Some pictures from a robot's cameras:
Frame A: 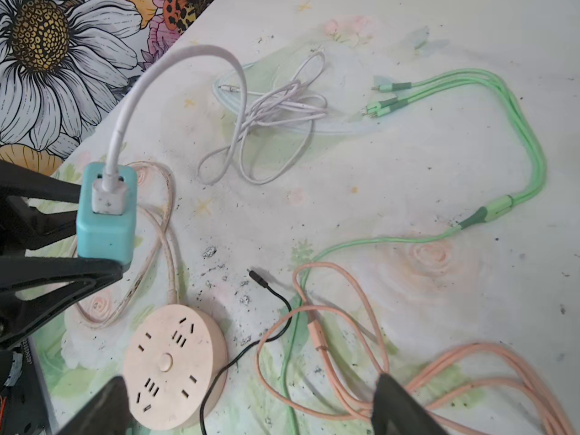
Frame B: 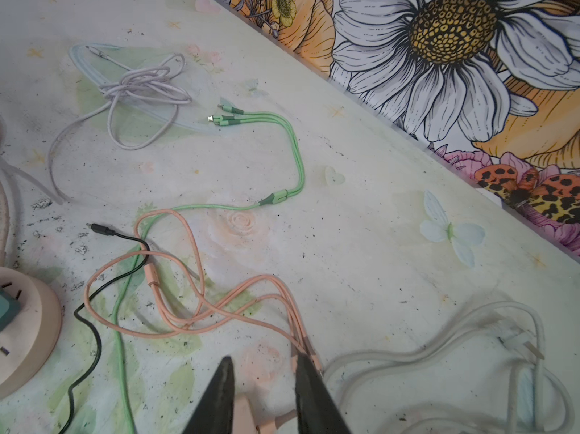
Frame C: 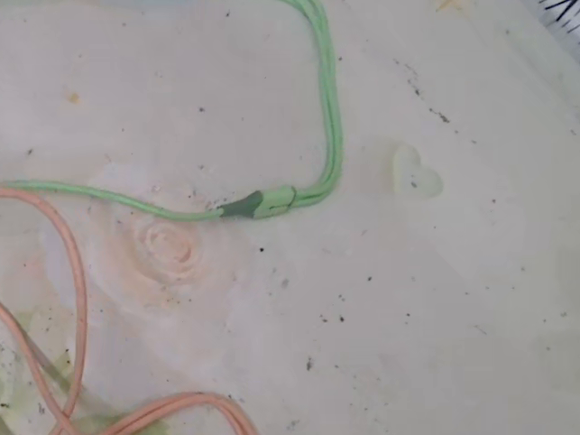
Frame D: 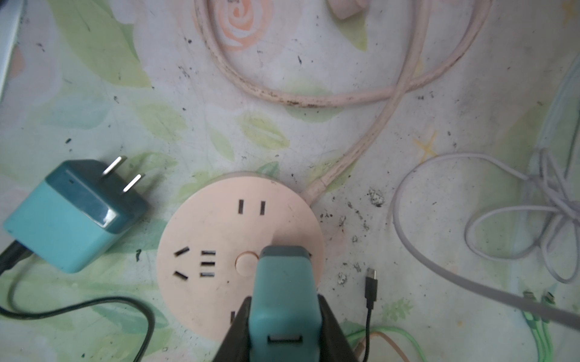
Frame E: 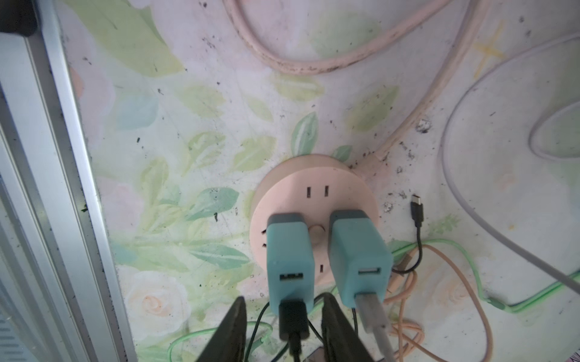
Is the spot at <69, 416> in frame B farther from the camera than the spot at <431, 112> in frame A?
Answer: No
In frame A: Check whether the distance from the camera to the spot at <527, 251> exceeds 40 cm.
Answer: No
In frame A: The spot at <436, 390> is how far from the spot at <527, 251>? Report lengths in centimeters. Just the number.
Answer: 12.2
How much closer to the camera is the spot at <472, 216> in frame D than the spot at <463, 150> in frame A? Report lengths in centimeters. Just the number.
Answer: 11.5
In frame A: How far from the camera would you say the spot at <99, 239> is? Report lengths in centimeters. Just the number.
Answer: 13.7
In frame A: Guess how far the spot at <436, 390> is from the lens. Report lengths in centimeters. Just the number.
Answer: 24.1
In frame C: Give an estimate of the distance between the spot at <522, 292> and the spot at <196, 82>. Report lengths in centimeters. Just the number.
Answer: 21.1
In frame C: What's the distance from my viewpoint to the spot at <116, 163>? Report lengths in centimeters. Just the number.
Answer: 30.0
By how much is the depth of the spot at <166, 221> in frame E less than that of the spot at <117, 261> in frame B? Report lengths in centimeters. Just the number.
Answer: 6.9
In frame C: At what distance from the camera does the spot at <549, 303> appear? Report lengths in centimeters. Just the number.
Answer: 39.3
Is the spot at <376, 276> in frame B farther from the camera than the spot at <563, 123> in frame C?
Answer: No
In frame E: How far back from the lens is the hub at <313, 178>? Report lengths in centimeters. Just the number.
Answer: 13.7
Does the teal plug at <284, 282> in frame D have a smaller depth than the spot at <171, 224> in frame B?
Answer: Yes
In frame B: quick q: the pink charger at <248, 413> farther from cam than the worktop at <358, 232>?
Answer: No
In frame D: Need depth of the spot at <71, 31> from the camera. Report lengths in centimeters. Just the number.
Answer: 11.4
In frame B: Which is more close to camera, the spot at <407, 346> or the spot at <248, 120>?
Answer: spot at <407, 346>
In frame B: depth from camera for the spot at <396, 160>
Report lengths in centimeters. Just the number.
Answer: 42.9
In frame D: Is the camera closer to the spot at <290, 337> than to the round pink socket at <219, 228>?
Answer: Yes
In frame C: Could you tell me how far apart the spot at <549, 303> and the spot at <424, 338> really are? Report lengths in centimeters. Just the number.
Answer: 8.7
